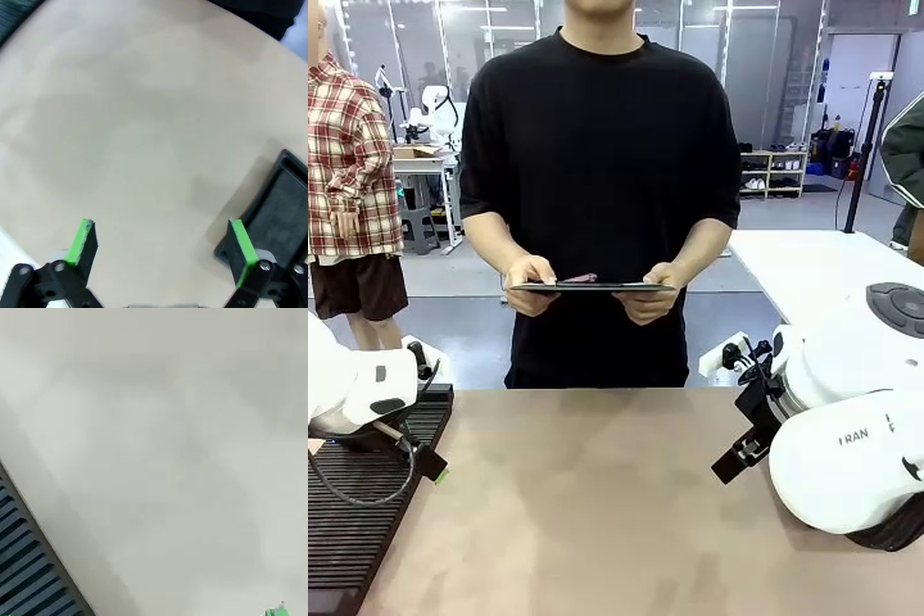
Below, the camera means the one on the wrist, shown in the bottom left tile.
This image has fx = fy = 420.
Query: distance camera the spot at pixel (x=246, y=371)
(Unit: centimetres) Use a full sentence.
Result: Looking through the camera, the spot at pixel (x=246, y=371) is about 26.4 centimetres away.
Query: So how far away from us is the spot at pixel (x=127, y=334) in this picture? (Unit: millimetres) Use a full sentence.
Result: The distance from the camera to the spot at pixel (x=127, y=334) is 278 millimetres.
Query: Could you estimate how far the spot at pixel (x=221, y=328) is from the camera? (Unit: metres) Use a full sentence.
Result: Looking through the camera, the spot at pixel (x=221, y=328) is about 0.273 metres away.
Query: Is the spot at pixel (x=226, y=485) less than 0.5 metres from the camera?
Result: Yep
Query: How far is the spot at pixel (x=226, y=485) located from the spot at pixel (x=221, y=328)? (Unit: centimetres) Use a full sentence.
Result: The distance of the spot at pixel (x=226, y=485) from the spot at pixel (x=221, y=328) is about 10.7 centimetres.
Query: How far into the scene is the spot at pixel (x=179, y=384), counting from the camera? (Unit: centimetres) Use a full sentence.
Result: From the viewpoint of this photo, the spot at pixel (x=179, y=384) is 26.6 centimetres away.
